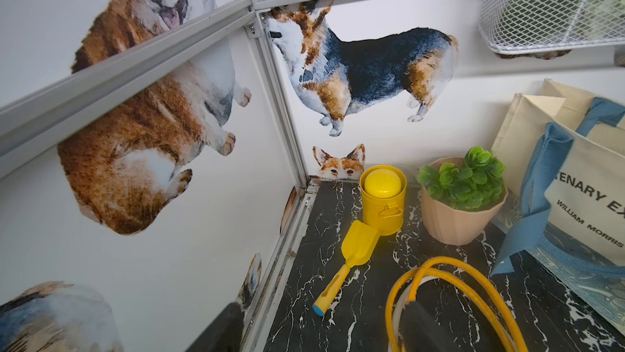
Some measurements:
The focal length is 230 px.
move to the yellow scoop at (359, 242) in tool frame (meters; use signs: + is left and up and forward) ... -0.075, -0.234, 0.319
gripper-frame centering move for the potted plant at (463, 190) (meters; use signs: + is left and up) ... -0.227, -0.092
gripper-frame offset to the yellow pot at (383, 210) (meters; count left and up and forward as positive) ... -0.115, -0.161, 0.319
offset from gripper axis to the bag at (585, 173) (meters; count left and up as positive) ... -0.341, -0.037
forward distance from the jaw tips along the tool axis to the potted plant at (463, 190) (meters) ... 0.269
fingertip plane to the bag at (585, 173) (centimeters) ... 21.2
